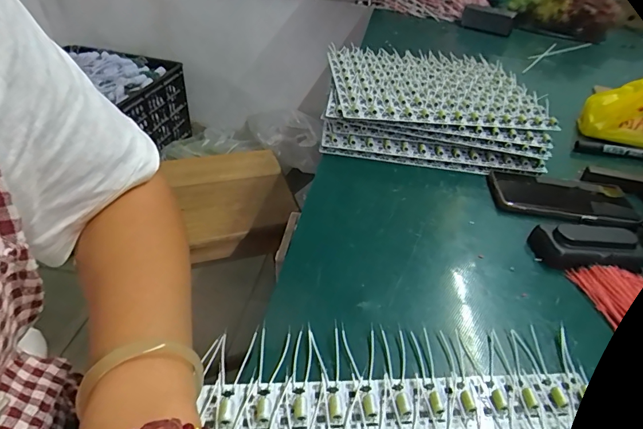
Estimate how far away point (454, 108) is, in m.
0.592
